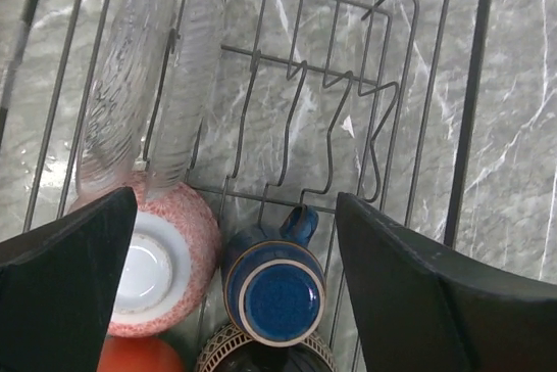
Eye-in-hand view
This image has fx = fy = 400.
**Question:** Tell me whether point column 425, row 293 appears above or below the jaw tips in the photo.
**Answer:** below

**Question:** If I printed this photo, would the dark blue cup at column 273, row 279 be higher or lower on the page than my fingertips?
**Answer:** lower

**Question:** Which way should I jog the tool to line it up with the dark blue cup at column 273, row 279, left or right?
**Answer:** right

